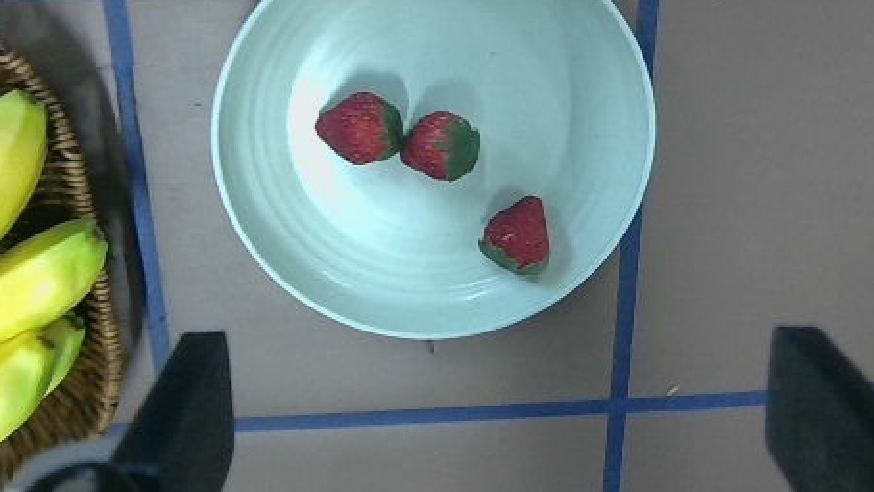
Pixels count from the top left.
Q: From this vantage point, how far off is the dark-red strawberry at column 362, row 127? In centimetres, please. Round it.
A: 38 cm, roughly.
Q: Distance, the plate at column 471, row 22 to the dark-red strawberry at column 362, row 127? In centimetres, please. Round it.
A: They're about 7 cm apart.
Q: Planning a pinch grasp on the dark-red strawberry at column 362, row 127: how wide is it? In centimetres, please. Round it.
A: About 3 cm.
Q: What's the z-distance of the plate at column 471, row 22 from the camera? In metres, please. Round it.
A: I'd estimate 0.40 m.
